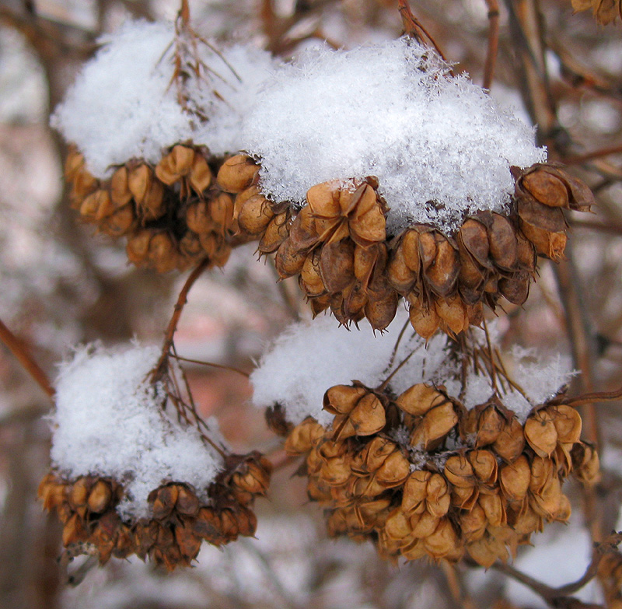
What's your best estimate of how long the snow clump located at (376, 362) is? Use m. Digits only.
0.047
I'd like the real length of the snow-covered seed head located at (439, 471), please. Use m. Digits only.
0.040
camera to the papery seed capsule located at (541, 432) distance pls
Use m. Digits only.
0.115
